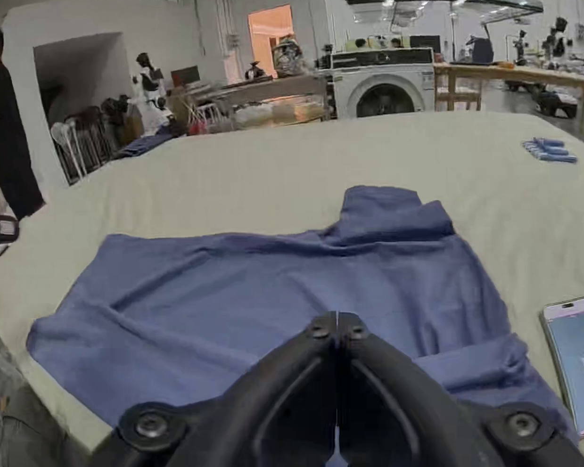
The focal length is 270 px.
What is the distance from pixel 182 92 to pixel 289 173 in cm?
512.2

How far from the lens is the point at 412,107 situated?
1.338 m

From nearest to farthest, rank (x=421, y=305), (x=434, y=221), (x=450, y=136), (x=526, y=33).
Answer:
(x=421, y=305), (x=434, y=221), (x=450, y=136), (x=526, y=33)

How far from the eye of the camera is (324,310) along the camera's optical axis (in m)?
0.296

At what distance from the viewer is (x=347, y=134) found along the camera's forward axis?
0.810 meters

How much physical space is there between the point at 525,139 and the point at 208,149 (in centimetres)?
109.1

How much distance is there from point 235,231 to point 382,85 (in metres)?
1.326

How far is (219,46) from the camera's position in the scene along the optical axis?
5075 millimetres

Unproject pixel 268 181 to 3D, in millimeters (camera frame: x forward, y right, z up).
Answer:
(612, -56, 119)

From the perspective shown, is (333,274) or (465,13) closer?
(333,274)

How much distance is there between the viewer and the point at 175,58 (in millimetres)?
4773

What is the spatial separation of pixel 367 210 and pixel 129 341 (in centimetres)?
37.9

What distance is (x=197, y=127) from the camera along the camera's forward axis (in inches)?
176.43

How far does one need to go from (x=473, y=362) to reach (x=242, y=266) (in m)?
0.311

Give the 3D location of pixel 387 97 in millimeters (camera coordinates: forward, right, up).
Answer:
(1353, 542, 789)

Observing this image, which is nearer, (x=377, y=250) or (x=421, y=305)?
(x=421, y=305)

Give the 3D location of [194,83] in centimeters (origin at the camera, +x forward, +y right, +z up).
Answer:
(508.8, -226.5, 318.1)

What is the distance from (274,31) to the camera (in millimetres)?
5320

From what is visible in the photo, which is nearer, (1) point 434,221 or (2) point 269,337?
(2) point 269,337

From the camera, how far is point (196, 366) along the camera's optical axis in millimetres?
259

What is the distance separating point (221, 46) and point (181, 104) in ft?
6.858

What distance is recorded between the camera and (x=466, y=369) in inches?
7.10

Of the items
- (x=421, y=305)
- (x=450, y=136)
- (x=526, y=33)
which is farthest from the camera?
(x=526, y=33)
